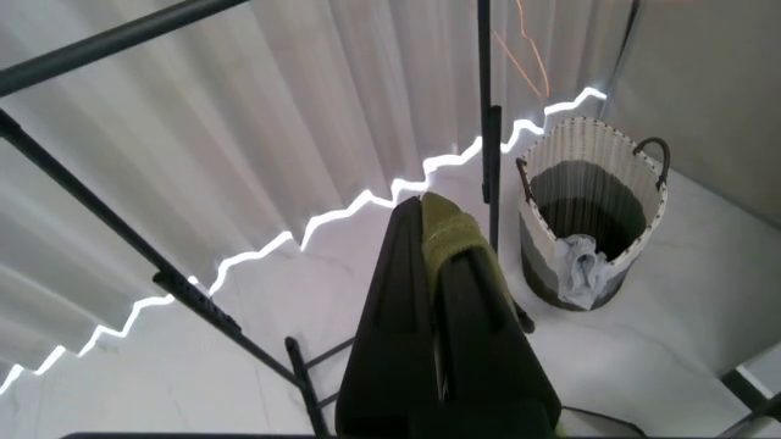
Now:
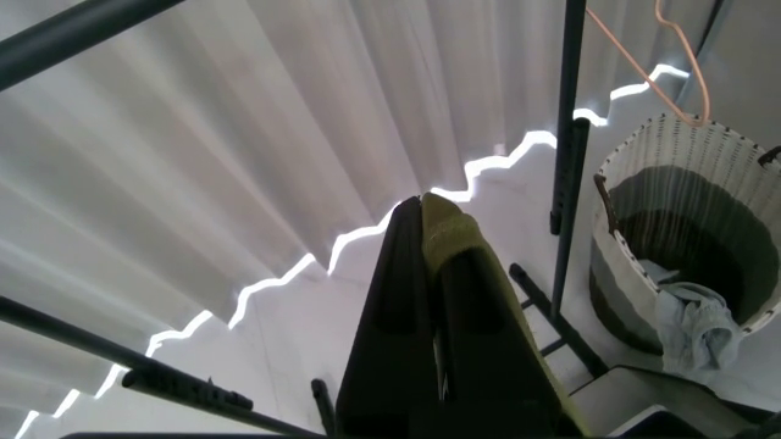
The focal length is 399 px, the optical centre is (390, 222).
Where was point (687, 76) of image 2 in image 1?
[605, 97]
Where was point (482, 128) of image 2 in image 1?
[439, 130]
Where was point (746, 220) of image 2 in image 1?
[629, 199]
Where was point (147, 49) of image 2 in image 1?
[167, 44]
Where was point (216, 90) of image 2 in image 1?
[220, 79]
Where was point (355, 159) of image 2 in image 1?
[331, 148]
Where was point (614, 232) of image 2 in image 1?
[528, 200]
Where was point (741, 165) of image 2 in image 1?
[624, 157]
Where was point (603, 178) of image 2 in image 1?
[524, 162]
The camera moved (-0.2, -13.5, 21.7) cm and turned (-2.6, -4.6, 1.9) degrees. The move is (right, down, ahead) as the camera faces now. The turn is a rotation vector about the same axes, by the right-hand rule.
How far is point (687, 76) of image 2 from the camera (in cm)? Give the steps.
Same point in image 1: (605, 97)
Lens distortion: small
Corrected for the turn = (605, 97) rotated by (2.6, 4.6, -1.9) degrees = (647, 62)
Shift in x = 647 - 687 = -40 px
Pixels from centre = 647 - 390 = 257 px
Depth = (focal length * move right - pixels from centre * move ahead) / shift = (399 * (-0.2) - 257 * 21.7) / (-40) = (-79.8 - 5576.9) / (-40) = -5656.7 / (-40) = 141.4 cm
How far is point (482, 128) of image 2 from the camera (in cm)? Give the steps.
Same point in image 1: (439, 130)
Lens distortion: small
Corrected for the turn = (439, 130) rotated by (2.6, 4.6, -1.9) degrees = (469, 107)
Shift in y = 107 - 128 = -21 px
Pixels from centre = 107 - 222 = -115 px
Depth = (focal length * move down - pixels from centre * move ahead) / shift = (399 * (-13.5) - (-115) * 21.7) / (-21) = (-5386.5 - (-2495.5)) / (-21) = -2891 / (-21) = 137.7 cm
